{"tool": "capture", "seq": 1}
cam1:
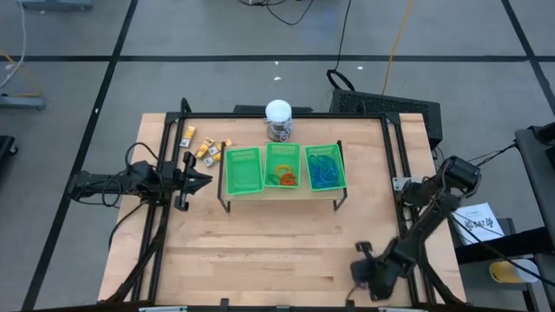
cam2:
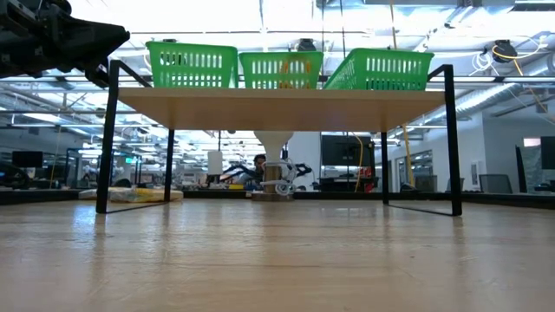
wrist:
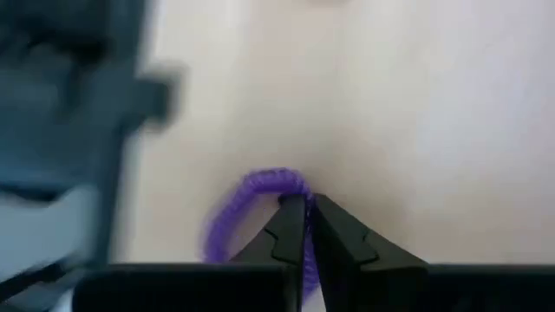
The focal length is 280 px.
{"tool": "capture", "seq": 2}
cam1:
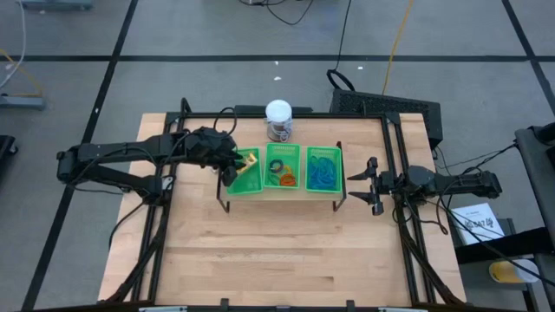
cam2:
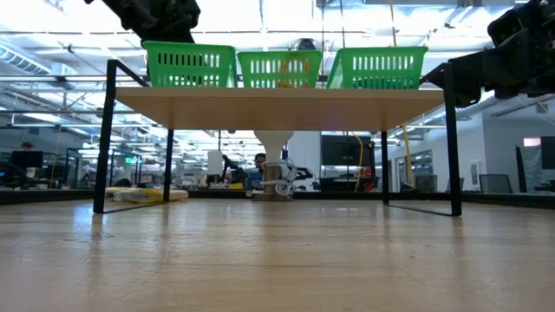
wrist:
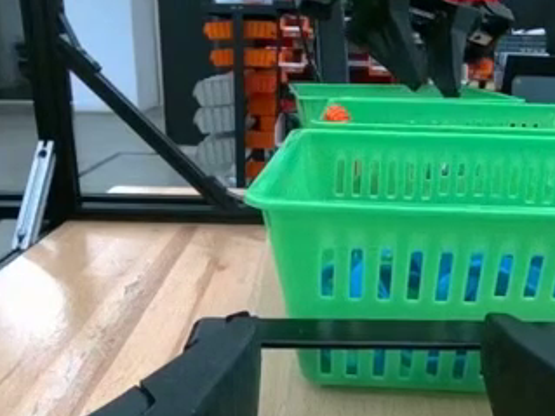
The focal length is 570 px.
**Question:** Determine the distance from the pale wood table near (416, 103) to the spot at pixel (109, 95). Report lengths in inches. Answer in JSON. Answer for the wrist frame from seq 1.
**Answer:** {"answer_in": 3.8}

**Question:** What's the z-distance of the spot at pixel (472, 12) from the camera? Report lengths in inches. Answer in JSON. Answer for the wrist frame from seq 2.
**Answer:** {"answer_in": 17.6}

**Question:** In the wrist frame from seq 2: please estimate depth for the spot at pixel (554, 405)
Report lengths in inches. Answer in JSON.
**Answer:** {"answer_in": 2.9}

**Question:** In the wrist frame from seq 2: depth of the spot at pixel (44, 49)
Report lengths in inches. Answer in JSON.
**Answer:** {"answer_in": 27.8}

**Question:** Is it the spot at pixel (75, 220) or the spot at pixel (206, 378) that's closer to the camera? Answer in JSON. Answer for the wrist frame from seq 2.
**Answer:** {"answer": "spot at pixel (206, 378)"}

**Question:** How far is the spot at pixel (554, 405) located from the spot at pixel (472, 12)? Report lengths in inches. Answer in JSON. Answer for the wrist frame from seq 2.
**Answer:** {"answer_in": 17.0}

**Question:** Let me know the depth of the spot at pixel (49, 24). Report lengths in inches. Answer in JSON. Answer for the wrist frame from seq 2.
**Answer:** {"answer_in": 27.7}

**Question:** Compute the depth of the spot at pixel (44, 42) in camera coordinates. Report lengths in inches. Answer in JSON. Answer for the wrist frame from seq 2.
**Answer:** {"answer_in": 27.8}

